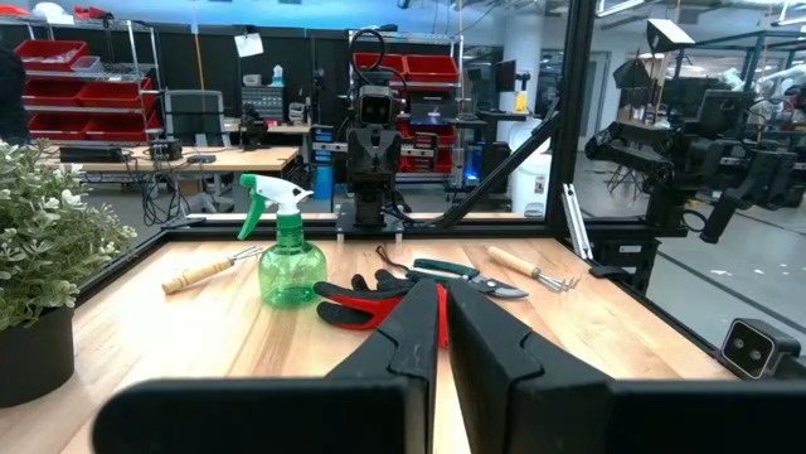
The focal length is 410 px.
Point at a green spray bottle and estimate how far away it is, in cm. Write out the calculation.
Location: (292, 266)
Edge pixels: (267, 177), (294, 307)
Span in the image = √((294 − 267)² + (307 − 177)²) = 133 px
True span ≈ 16.1 cm
Distance from the camera = focal length × true span ÷ span in the image = 410 × 16.1 ÷ 133 = 49.6 cm
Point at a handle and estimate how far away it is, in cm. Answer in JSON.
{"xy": [194, 275], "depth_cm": 55.8}
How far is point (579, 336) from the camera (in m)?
0.464
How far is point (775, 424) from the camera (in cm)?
3.6
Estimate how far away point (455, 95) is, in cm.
469.4
